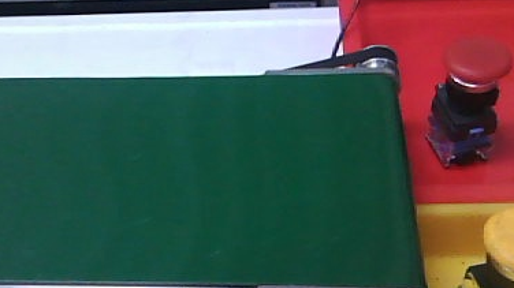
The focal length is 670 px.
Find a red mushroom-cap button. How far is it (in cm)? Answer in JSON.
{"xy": [476, 62], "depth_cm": 38.1}
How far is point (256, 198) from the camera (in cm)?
34.2
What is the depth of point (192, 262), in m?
0.320
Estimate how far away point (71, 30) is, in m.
0.573
